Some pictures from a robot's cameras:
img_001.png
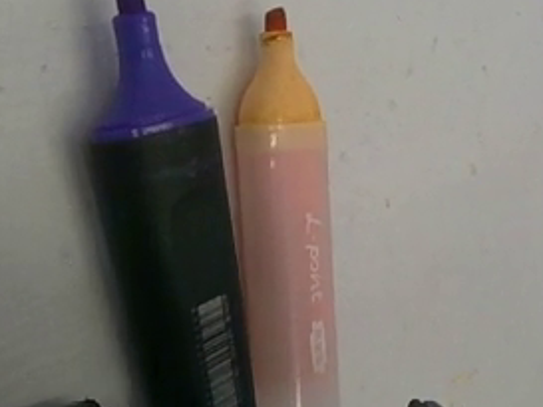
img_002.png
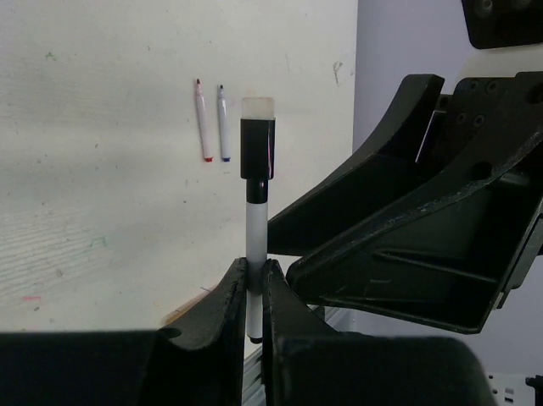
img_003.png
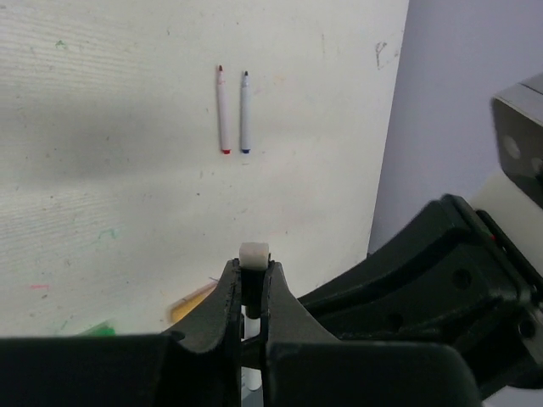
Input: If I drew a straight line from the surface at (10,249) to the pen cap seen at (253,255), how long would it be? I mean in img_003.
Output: 8.2 in
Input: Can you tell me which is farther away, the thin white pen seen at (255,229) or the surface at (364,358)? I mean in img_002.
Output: The thin white pen seen at (255,229)
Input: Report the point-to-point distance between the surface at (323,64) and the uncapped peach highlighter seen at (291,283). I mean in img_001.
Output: 2.4 in
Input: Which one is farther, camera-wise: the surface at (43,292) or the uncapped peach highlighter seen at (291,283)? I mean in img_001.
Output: The uncapped peach highlighter seen at (291,283)
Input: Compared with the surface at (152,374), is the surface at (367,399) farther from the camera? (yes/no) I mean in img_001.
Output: Yes
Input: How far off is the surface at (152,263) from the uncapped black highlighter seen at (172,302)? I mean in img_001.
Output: 0.4 in
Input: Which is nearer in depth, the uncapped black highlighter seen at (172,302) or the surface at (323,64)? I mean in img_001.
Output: The uncapped black highlighter seen at (172,302)
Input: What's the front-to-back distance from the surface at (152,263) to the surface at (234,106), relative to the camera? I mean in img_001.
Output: 1.3 in
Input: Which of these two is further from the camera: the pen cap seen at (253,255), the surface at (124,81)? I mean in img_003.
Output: The surface at (124,81)
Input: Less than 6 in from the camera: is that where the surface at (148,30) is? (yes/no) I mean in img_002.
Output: No
